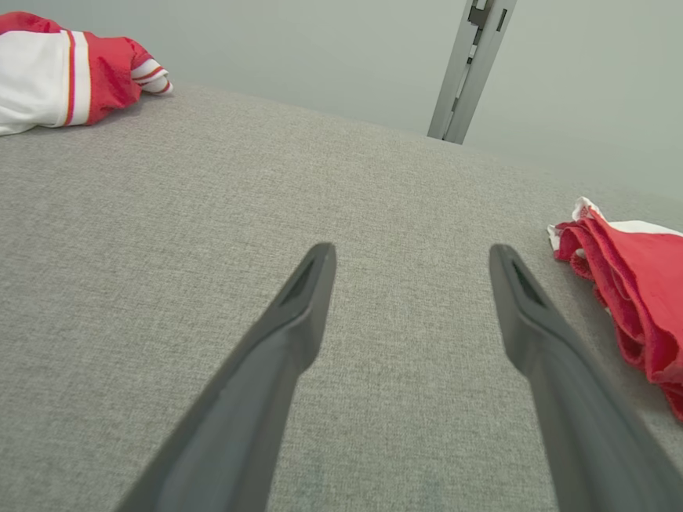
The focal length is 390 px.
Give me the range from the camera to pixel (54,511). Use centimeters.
14.8

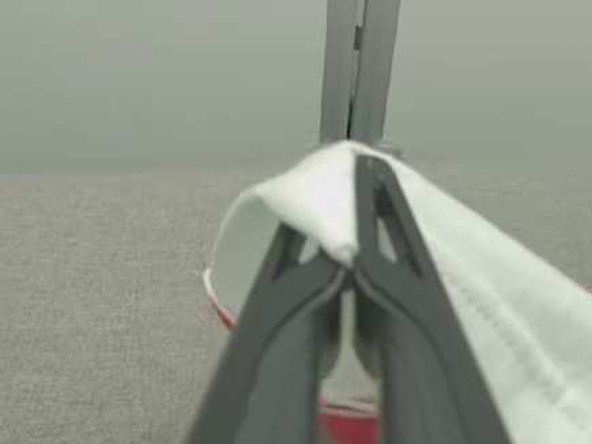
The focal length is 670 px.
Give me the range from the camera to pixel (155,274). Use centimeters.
34.4

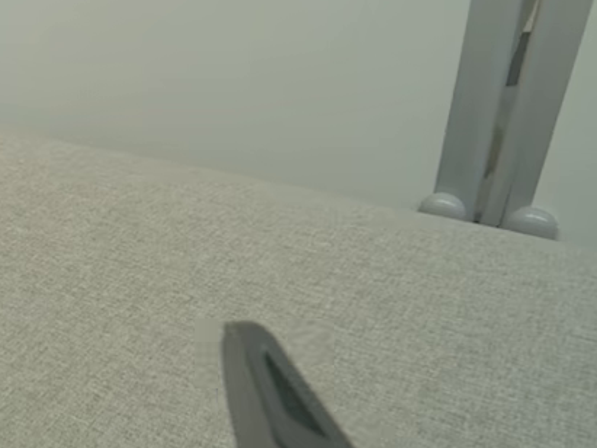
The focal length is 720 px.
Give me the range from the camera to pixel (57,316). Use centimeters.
29.1

